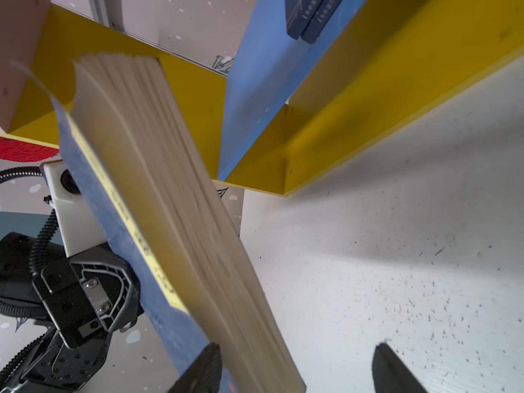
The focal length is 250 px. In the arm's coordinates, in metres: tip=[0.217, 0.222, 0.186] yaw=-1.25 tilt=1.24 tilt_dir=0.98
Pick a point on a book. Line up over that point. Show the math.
Book: at (129, 153)
Spot straight below the gripper: (508, 336)
Error right in the image ≈ -0.014 m
Error up in the image ≈ 0.071 m
Image right, in the arm's axes = (cos(yaw), sin(yaw)) = (cos(-1.25), sin(-1.25)) = (0.315, -0.949)
Image up, in the arm's axes = (-sin(yaw), cos(yaw)) = (0.949, 0.315)
Move = error right × image right + error up × image up = -0.014 × (0.315, -0.949) + 0.071 × (0.949, 0.315) = (0.063, 0.036) m
Goal = tip + move = (0.217, 0.222) + (0.063, 0.036) = (0.280, 0.258) m
Distance to move = √(0.063² + 0.036²) = 0.073 m
Lined up before the move (within 0.02 m)? 0.073 ≥ 0.02, so no
